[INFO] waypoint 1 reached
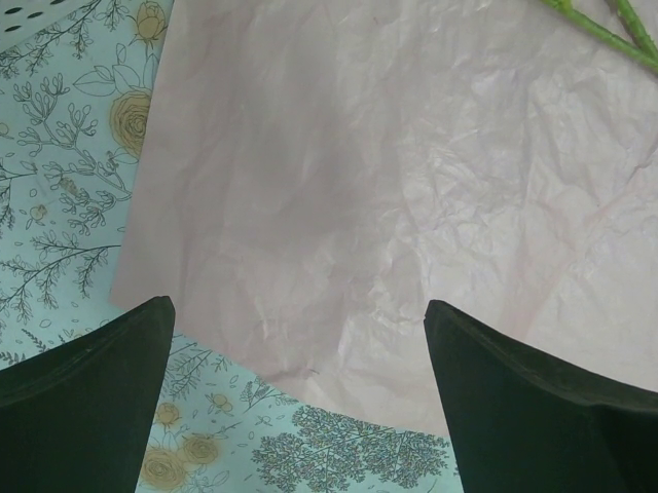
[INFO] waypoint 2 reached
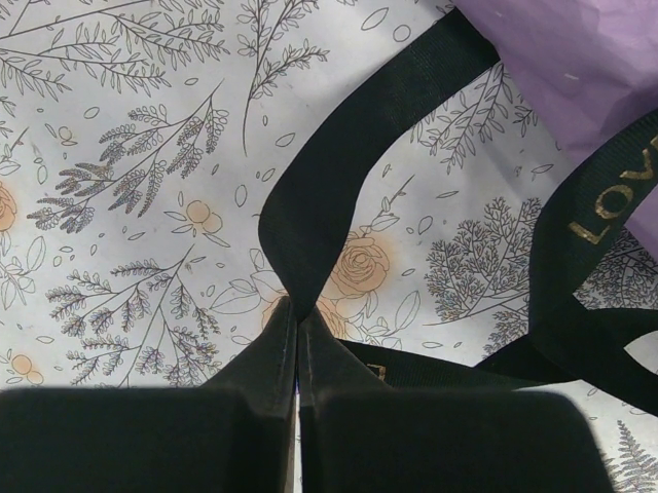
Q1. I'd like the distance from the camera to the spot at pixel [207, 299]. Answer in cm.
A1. approx. 20.6 centimetres

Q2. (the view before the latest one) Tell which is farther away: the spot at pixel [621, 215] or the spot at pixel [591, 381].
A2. the spot at pixel [621, 215]

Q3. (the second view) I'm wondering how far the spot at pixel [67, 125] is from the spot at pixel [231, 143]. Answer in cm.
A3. approx. 7.4 centimetres

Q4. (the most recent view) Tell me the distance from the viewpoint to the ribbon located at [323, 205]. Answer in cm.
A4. approx. 17.9 centimetres

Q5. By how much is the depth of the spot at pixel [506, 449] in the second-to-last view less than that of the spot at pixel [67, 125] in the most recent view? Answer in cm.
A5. 9.3 centimetres

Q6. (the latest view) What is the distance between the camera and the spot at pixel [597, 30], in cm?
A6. approx. 11.3 centimetres

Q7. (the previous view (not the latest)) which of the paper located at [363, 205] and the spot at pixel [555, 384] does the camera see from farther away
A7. the paper located at [363, 205]

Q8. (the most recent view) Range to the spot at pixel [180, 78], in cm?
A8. approx. 17.6 centimetres

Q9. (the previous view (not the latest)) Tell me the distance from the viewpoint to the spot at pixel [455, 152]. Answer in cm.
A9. approx. 25.2 centimetres

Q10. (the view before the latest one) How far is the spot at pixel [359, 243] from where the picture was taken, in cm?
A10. approx. 27.0 centimetres

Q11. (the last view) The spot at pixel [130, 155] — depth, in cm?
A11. approx. 18.8 centimetres

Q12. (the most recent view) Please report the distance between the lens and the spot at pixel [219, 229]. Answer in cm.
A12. approx. 19.5 centimetres

